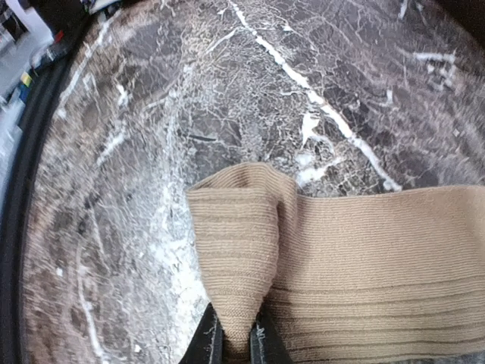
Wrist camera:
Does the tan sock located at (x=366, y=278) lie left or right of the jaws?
Right for the tan sock located at (x=366, y=278).

